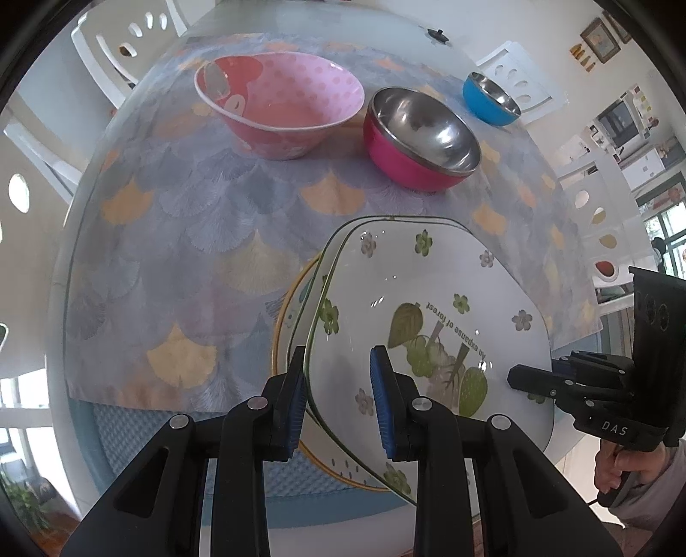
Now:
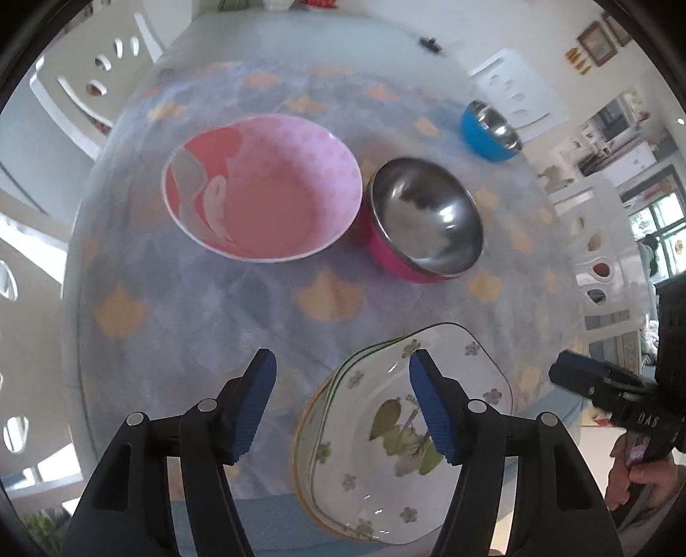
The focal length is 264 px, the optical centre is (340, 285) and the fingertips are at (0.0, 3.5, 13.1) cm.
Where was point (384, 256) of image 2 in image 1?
[386, 158]
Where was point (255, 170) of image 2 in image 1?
[270, 98]
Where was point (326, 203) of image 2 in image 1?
[332, 117]
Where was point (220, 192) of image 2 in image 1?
[239, 107]
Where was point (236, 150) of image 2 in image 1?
[257, 77]
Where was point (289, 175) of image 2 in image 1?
[300, 103]
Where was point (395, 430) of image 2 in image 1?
[419, 341]
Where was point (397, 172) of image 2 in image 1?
[396, 95]
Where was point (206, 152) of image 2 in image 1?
[231, 72]
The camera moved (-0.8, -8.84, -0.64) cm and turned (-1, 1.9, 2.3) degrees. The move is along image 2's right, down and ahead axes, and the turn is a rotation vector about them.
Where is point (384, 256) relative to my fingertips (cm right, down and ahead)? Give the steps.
Match in image 1: (386, 158)
Lens distortion: too large to triangulate
Estimated depth ~ 19.7 cm
Right of the camera = (x - centre x) * depth / focal length = (384 - 340) * 19.7 / 264 = 3.3 cm
Down from the camera = (y - centre y) * depth / focal length = (256 - 285) * 19.7 / 264 = -2.2 cm
Offset = (right, down, depth) - fingertips = (3.3, -2.2, 19.7) - (0.0, 3.5, 13.1) = (3.3, -5.7, 6.6) cm
Between the fingers? no
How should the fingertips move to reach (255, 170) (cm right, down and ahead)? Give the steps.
Match in image 1: (270, 98)
Lens distortion: too large to triangulate
Estimated depth ~ 21.4 cm
Right of the camera ~ -7.6 cm
Down from the camera ~ -10.4 cm
Offset = (right, down, depth) - fingertips = (-7.6, -10.4, 21.4) - (0.0, 3.5, 13.1) = (-7.6, -13.9, 8.3) cm
Between the fingers? no
